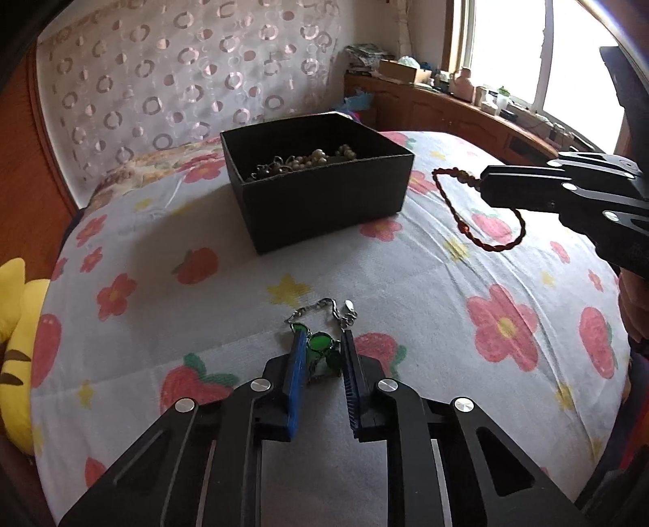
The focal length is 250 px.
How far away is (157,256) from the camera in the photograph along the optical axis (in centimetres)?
17.2

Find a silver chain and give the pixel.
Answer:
[320,338]

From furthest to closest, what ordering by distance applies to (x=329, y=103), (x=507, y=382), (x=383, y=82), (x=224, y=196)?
(x=329, y=103) > (x=383, y=82) > (x=224, y=196) > (x=507, y=382)

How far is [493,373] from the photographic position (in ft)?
0.376

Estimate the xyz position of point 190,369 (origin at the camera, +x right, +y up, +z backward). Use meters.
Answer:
(-0.074, -0.052, -0.117)

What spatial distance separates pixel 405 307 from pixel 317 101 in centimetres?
220.6

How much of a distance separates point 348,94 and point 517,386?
2.332 m

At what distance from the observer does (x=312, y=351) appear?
11.8 cm

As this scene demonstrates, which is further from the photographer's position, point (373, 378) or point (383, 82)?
point (383, 82)

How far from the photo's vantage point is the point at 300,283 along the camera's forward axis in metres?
0.156

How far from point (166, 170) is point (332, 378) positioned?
1110mm

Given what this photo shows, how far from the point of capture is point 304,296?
0.150 m

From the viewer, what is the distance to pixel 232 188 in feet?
0.755

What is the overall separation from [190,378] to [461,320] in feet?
0.536

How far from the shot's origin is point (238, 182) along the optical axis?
138 mm

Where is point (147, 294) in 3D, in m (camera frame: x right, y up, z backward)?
(-0.128, -0.014, -0.147)

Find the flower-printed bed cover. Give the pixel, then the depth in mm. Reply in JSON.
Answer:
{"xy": [405, 292], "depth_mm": 152}

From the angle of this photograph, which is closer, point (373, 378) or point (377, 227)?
point (373, 378)

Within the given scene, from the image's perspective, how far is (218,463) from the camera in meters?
0.044
